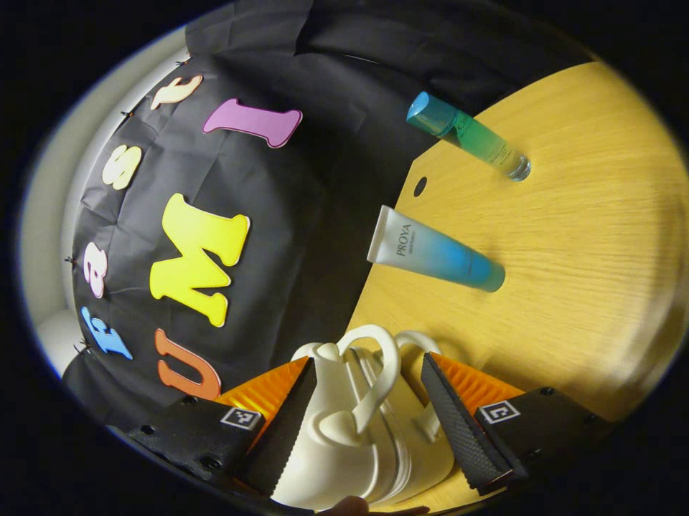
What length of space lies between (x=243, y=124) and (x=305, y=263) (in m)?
0.511

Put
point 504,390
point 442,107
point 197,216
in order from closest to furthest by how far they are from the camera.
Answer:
1. point 504,390
2. point 442,107
3. point 197,216

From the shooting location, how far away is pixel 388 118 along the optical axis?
1.821 feet

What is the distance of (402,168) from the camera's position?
1.981ft

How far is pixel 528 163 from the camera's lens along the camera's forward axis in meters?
0.158

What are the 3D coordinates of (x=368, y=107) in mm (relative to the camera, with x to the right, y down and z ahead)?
(55, -507, 539)

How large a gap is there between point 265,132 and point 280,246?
14.77 inches

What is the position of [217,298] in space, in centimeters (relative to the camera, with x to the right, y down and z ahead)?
(-34.8, 12.1, 55.0)

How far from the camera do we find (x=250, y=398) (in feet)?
0.267

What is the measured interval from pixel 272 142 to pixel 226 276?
0.429 metres

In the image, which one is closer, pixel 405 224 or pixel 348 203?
pixel 405 224

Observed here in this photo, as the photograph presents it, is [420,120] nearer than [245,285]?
Yes

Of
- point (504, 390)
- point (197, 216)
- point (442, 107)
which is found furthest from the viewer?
point (197, 216)

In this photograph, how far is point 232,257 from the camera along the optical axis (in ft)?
1.802

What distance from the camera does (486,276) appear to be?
16.3 cm

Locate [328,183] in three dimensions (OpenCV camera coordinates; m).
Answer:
(-0.046, -0.225, 0.578)

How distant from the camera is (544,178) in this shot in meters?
0.145

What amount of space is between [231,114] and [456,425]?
2.769ft

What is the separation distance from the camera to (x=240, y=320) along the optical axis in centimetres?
56.5

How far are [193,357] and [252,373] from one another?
0.213 m

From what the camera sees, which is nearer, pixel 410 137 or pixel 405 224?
pixel 405 224

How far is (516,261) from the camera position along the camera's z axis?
164 mm

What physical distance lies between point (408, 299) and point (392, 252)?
0.768ft
